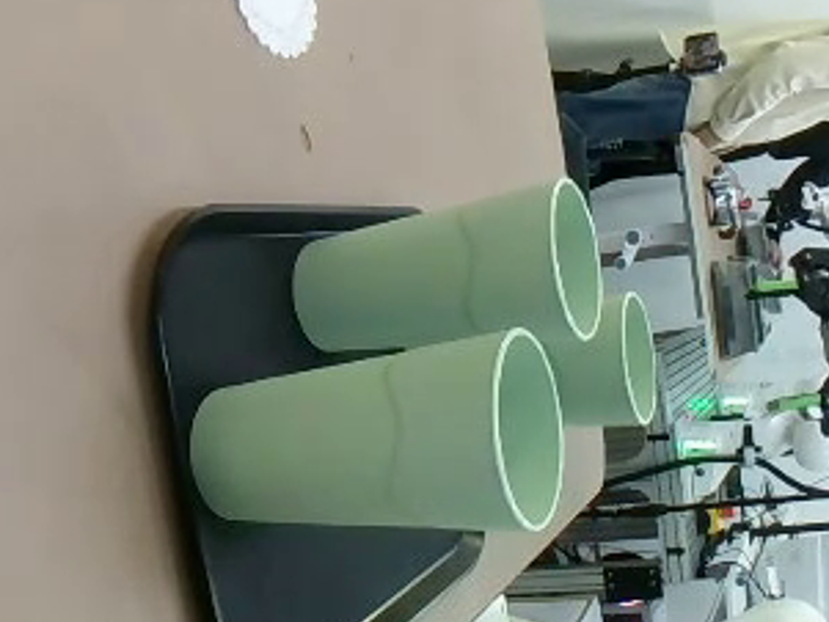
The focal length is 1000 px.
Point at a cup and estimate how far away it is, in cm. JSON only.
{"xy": [510, 260], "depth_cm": 47.7}
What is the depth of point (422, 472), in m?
0.39
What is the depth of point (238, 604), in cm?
47.9
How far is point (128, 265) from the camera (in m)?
0.42
